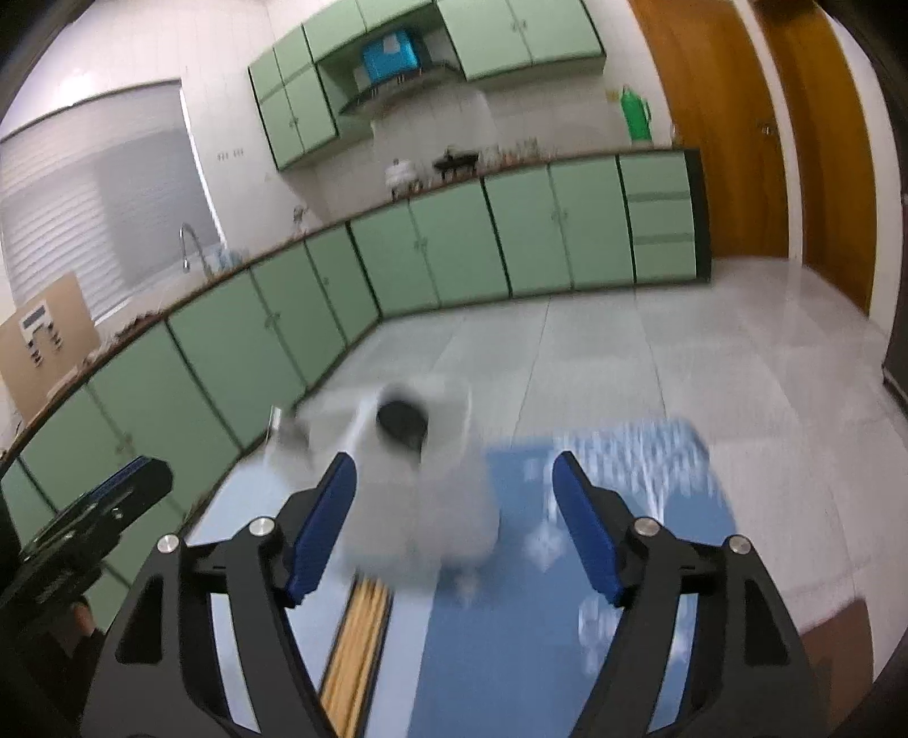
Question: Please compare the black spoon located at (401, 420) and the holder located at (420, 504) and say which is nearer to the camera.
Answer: The holder.

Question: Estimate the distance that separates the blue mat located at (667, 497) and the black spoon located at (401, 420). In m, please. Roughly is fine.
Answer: Roughly 0.22 meters.

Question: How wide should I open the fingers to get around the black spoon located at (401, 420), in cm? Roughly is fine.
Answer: Roughly 4 centimeters.

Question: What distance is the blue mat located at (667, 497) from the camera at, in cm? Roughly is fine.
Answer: Roughly 23 centimeters.

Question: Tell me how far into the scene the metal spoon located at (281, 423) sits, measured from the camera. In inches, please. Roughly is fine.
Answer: Roughly 10 inches.

